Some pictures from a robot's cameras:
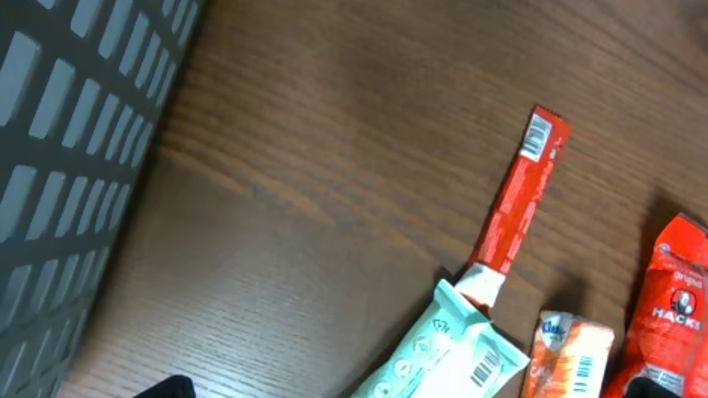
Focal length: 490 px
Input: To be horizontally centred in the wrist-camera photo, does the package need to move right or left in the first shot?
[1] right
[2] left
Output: [2] left
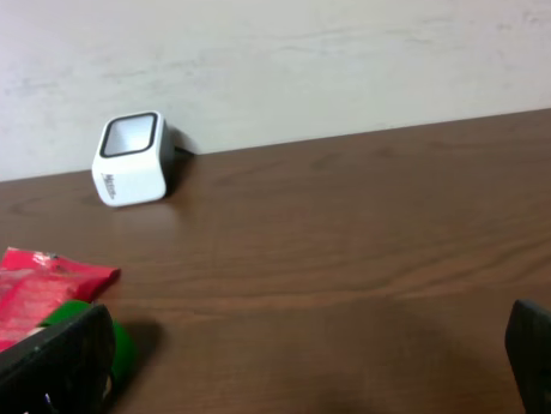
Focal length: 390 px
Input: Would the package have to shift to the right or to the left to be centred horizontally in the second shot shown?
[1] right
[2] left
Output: [1] right
